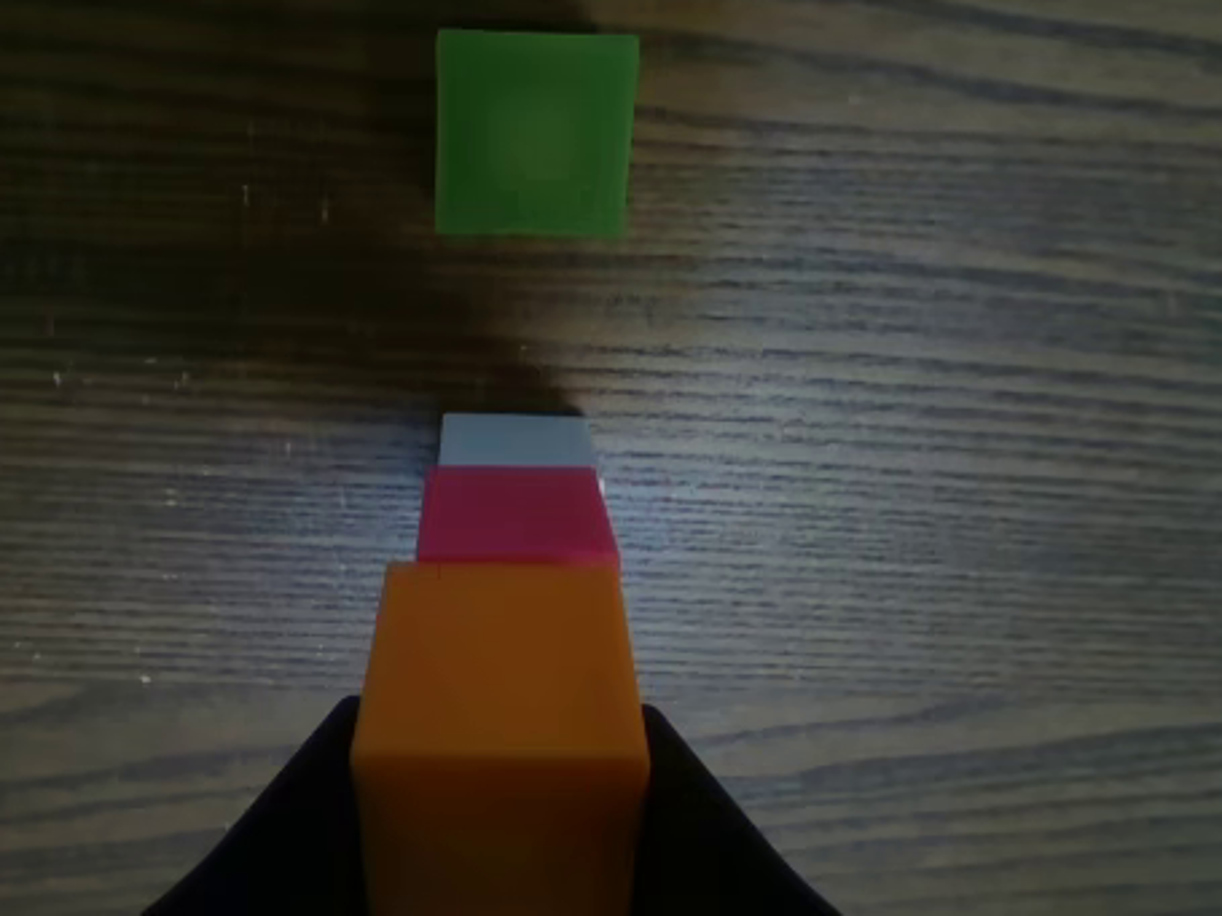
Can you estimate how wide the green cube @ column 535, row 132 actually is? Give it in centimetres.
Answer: 2.6
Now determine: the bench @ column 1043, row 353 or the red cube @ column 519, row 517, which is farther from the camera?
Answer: bench
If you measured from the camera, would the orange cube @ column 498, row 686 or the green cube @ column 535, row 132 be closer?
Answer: orange cube
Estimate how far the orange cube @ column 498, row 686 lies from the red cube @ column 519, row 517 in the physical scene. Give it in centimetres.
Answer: 3.9
